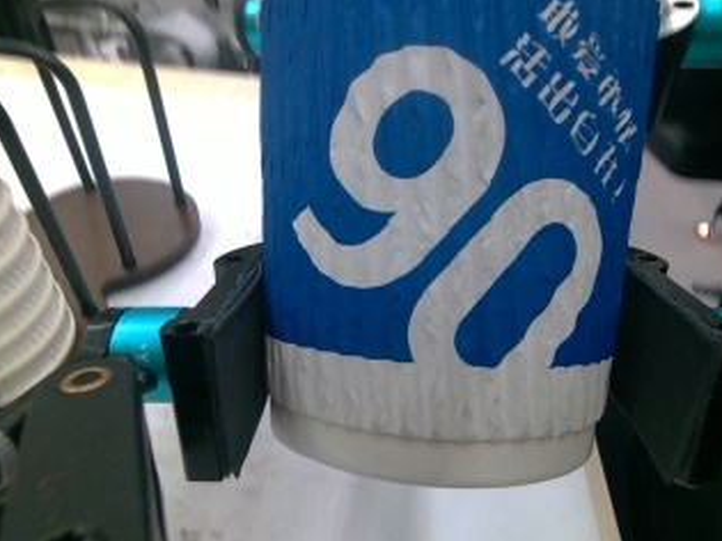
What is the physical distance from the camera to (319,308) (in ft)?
0.254

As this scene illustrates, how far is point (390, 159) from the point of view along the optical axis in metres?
0.068

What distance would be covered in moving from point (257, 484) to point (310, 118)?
0.183 m

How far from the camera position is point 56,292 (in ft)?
0.776

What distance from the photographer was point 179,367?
0.073 metres

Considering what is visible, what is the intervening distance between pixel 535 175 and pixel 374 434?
46 millimetres

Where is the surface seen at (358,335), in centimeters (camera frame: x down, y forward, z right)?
(1.0, 7.6, 0.0)

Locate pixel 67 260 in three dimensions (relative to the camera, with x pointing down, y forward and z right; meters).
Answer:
(-0.005, 0.237, -0.135)

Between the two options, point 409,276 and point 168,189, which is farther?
point 168,189

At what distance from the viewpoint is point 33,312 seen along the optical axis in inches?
8.54

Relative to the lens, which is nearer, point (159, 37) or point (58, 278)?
point (58, 278)

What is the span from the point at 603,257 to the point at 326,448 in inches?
2.09

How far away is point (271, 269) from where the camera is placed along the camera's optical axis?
0.083 metres

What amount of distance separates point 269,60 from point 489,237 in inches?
1.67

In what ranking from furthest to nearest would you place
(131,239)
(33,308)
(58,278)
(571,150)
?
(131,239)
(58,278)
(33,308)
(571,150)

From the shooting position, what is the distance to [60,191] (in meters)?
0.345

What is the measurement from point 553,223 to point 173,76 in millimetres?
558

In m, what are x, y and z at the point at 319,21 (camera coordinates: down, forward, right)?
(-0.033, 0.067, -0.005)

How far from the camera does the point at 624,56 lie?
0.212 ft

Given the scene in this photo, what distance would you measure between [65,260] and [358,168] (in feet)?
0.706

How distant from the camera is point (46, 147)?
403 mm

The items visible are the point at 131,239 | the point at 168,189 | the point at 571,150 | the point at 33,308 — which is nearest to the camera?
the point at 571,150

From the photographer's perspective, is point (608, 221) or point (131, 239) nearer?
point (608, 221)
